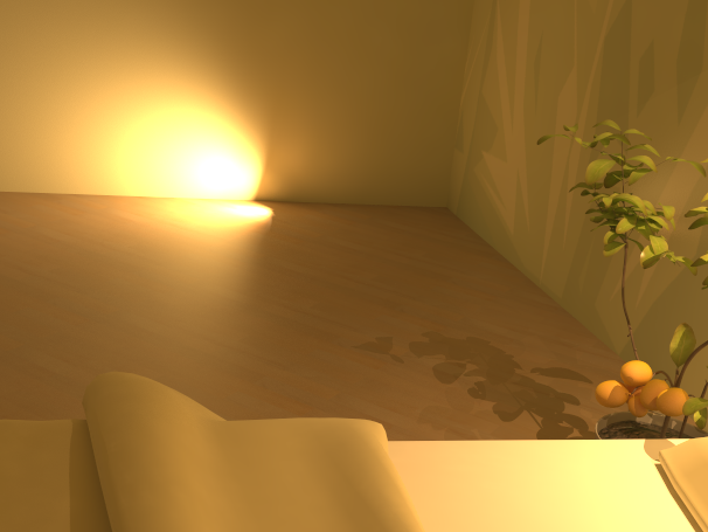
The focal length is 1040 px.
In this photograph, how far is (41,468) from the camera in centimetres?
147

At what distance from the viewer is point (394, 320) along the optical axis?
3335 mm

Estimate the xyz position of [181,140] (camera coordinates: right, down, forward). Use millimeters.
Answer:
(-731, -530, 4337)

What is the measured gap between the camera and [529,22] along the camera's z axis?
12.8ft

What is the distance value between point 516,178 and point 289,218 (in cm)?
95

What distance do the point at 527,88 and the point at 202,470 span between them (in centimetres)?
276

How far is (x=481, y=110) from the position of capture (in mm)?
4350

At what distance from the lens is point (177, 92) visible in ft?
14.0

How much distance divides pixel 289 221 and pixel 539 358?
4.69 feet

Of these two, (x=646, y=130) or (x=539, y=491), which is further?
(x=646, y=130)

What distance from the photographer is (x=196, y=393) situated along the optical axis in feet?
8.82

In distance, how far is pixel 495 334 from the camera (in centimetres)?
332

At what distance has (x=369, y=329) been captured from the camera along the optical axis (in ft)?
10.6

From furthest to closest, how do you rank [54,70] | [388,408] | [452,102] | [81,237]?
[452,102] > [54,70] > [81,237] > [388,408]

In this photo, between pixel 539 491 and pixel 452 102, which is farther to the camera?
pixel 452 102

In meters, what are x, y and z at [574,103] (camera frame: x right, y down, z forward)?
(0.74, -0.55, 3.56)

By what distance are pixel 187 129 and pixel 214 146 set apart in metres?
0.14

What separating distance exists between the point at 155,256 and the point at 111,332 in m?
0.71

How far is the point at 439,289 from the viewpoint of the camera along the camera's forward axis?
12.0 feet

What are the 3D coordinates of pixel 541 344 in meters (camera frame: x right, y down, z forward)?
(0.58, 0.24, 3.29)

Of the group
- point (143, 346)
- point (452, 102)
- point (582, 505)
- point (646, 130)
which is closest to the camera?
point (582, 505)

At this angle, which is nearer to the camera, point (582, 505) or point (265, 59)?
point (582, 505)

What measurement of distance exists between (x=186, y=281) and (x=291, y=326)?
1.57 feet
